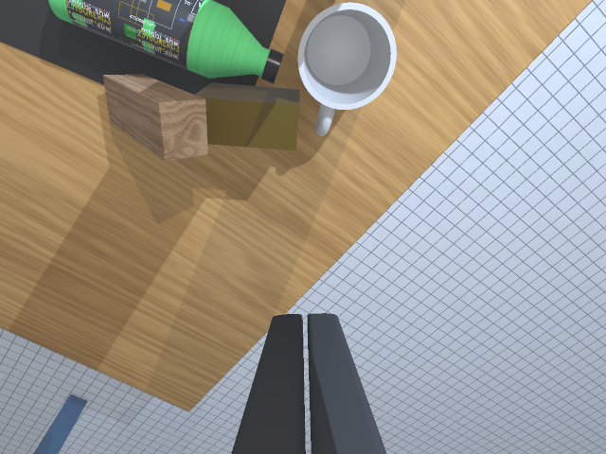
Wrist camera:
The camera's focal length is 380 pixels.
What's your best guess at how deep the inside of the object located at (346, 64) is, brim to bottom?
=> 8 centimetres
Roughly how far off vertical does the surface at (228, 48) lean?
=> 63 degrees
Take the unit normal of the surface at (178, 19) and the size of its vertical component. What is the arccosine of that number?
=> 18 degrees
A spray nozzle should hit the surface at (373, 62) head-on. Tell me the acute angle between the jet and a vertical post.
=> 85 degrees
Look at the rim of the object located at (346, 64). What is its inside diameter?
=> 7 centimetres
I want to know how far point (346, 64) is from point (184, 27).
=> 17 centimetres
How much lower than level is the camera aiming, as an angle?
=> 61 degrees
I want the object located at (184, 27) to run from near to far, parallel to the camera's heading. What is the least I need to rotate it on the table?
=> 69 degrees
